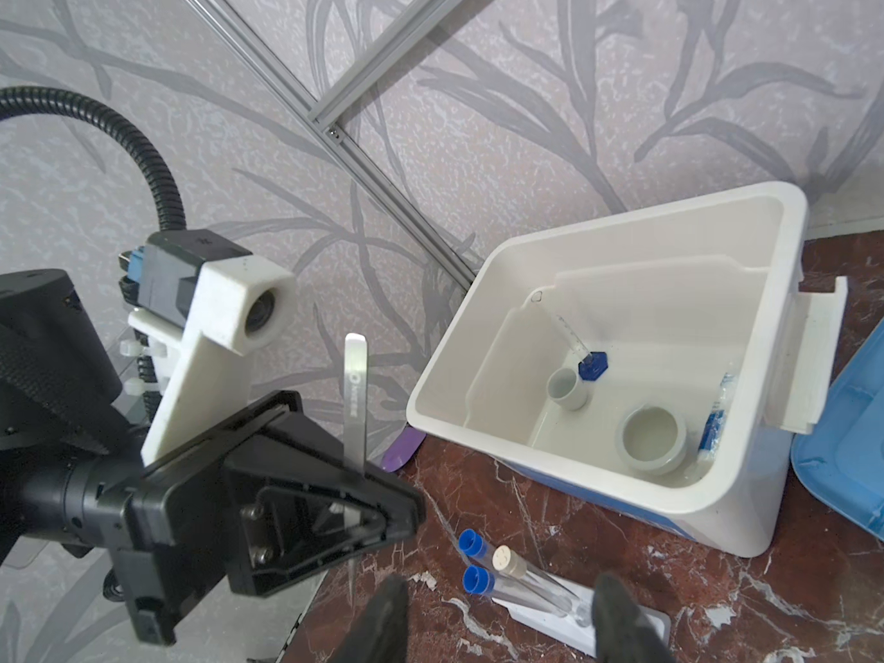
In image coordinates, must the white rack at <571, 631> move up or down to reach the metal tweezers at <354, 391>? up
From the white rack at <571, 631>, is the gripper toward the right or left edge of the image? left
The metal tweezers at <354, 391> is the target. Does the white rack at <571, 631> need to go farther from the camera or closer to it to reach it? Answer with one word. closer
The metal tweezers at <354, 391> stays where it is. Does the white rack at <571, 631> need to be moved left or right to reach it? left
